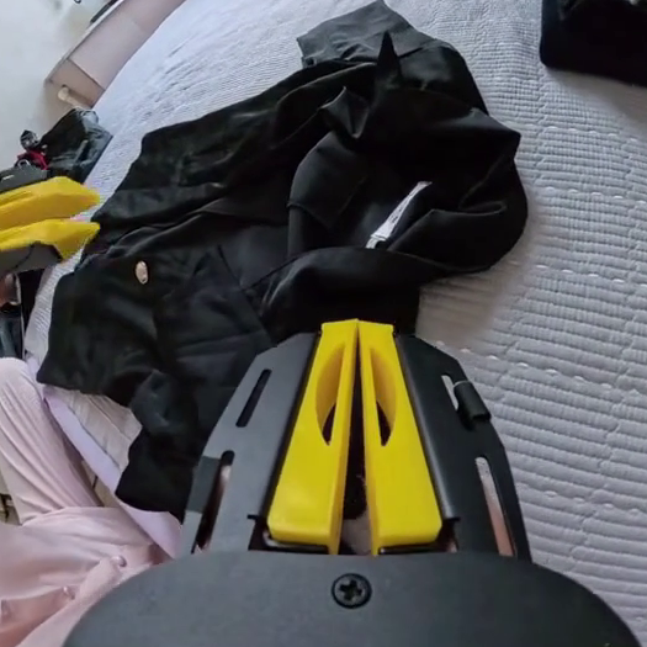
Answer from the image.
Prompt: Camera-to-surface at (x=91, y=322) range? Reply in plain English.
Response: It's 433 millimeters away.

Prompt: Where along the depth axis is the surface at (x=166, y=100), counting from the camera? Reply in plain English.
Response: Around 653 millimeters.

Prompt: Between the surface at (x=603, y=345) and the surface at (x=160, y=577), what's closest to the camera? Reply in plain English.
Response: I'd say the surface at (x=160, y=577).

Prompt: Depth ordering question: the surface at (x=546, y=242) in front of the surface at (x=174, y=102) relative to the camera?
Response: Yes

